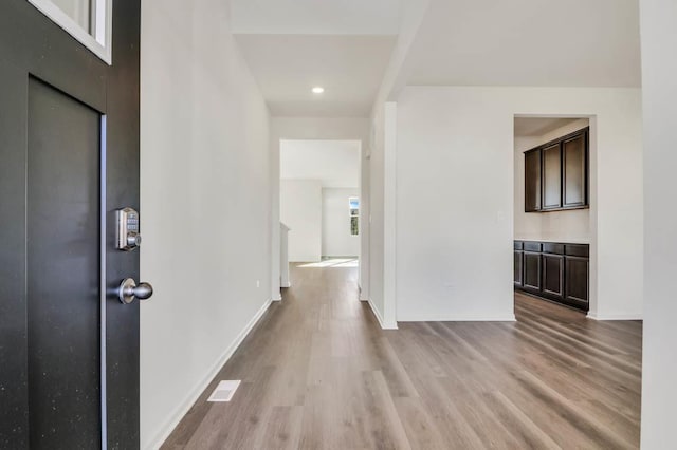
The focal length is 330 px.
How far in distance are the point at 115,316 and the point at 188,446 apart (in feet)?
3.31

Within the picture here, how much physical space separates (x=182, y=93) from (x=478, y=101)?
9.81 feet

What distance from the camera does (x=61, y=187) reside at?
661 mm

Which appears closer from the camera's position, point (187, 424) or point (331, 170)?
point (187, 424)

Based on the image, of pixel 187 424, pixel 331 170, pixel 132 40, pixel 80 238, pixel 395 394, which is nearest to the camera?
pixel 80 238

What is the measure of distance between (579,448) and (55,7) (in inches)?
91.6

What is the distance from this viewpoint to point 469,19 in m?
2.38

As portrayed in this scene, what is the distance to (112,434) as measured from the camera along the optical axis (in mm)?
805

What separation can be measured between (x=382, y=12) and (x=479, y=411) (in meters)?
2.77

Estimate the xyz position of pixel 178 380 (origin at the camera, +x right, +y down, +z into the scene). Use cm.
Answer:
(-81, 79, 165)

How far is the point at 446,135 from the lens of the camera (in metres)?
3.48

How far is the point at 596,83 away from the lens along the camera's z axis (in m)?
3.43

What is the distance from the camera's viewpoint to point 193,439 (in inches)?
59.1

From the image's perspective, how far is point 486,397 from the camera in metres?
1.88

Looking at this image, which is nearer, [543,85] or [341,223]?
[543,85]

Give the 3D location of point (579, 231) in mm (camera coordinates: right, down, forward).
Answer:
(3200, 91, 4328)

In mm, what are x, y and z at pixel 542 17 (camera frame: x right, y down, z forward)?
(1481, -1512, 2367)

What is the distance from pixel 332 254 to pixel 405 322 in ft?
24.9

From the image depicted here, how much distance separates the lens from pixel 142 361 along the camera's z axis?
131 centimetres

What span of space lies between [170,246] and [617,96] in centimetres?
456

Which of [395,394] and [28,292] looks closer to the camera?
[28,292]

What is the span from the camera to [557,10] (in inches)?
90.0

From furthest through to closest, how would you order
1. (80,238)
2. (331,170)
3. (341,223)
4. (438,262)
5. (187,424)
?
(341,223)
(331,170)
(438,262)
(187,424)
(80,238)
